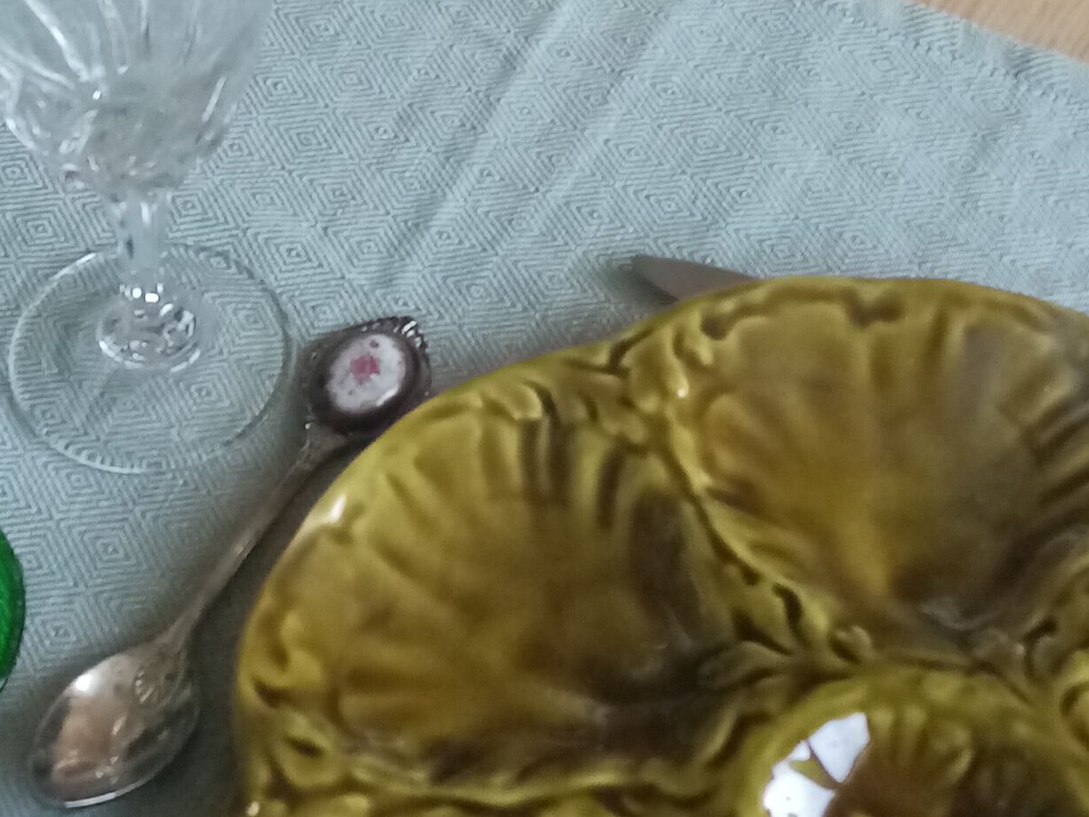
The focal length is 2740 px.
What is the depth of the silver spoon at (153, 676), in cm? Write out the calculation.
Opposite edges: (417, 322), (59, 805)
Real span across the line of sight ≈ 11.5 cm
Apparent span = √((417 − 59)² + (805 − 322)²) = 601 px
Depth = focal length × real span / apparent span = 2740 × 11.5 / 601 = 52.4 cm
